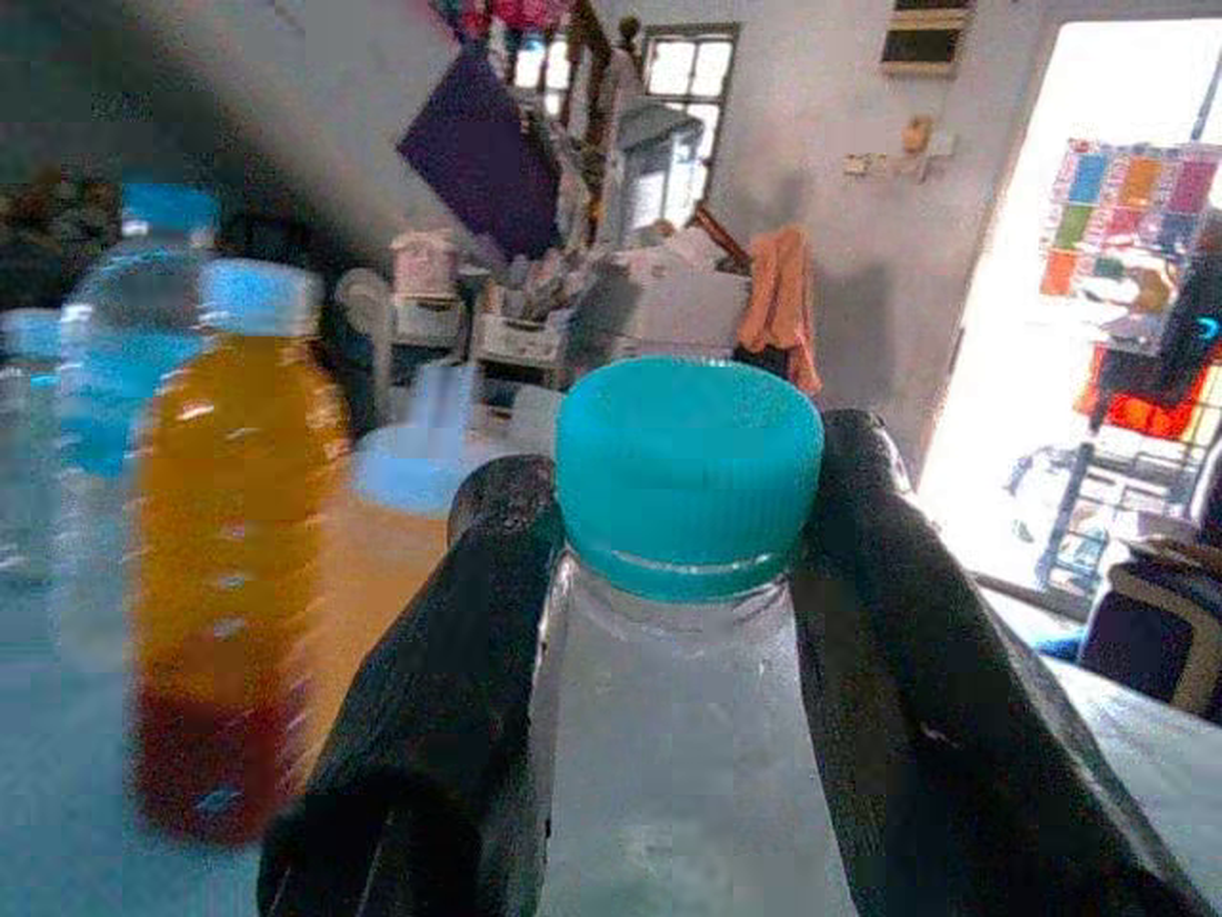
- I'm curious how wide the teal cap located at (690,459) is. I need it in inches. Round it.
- approx. 1 inch
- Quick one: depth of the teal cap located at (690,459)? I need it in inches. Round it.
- approx. 3 inches
